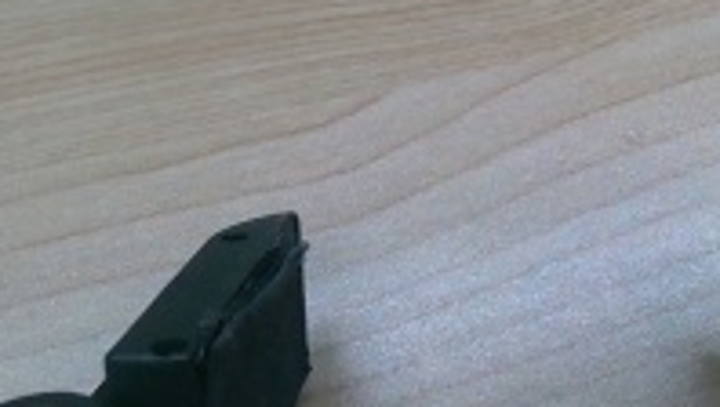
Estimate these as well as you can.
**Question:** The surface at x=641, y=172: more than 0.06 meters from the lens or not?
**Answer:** yes

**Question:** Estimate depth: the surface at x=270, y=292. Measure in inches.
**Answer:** 3.2 inches

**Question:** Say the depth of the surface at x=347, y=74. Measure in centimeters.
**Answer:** 13.5 centimeters

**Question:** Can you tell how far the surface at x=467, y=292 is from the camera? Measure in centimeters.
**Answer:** 11.1 centimeters

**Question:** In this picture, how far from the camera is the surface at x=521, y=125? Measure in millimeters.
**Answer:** 126 millimeters

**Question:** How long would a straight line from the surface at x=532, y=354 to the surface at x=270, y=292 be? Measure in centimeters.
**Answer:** 4.2 centimeters

